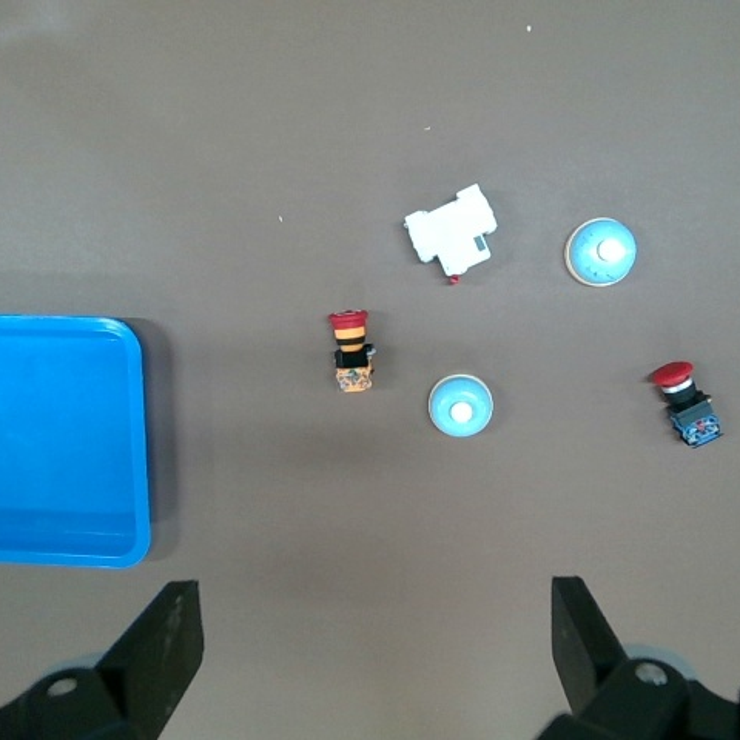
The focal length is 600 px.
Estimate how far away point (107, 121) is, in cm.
58.5
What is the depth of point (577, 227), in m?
0.57
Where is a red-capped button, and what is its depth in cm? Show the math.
Location: (674, 373)
Edge pixels: (652, 373), (691, 373)
Size in pixels = 691 - 652 = 39 px
Real size ≈ 3.6 cm
Distance = focal length · real size / size in pixels = 600 · 3.6 / 39 = 55.4 cm
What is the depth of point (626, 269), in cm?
54.7
